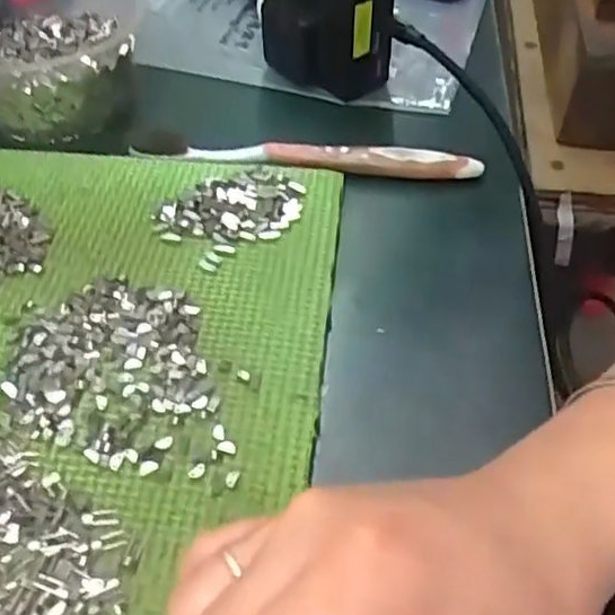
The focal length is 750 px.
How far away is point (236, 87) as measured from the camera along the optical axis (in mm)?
462

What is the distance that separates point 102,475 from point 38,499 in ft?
0.073

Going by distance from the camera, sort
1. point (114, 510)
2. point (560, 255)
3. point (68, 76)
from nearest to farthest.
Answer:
point (114, 510), point (68, 76), point (560, 255)

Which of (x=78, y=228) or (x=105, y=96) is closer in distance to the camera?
(x=78, y=228)

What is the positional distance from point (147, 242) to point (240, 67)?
0.172 metres

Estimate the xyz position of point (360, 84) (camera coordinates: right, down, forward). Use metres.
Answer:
(0.031, -0.132, 0.442)

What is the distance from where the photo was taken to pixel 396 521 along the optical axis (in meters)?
0.170

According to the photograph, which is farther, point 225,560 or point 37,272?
point 37,272

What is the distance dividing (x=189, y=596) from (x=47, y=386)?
12.6 centimetres

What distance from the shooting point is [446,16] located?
507 mm

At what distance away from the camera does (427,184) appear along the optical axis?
1.281 ft

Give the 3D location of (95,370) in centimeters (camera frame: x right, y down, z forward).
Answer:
(-8.4, 2.5, 29.6)

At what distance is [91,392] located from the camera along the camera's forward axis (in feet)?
0.954

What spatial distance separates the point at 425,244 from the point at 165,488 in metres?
0.172

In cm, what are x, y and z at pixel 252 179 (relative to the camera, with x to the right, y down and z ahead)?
(-2.8, -6.4, 37.5)

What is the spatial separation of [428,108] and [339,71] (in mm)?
56

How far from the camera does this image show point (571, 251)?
424 mm

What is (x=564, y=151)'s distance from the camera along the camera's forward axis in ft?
1.390

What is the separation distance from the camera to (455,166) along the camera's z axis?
0.387m

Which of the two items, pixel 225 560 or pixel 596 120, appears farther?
pixel 596 120

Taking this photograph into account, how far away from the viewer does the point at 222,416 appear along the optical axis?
28.4 centimetres

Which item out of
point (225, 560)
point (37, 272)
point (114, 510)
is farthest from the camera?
point (37, 272)

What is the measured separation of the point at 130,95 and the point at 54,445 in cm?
22.8
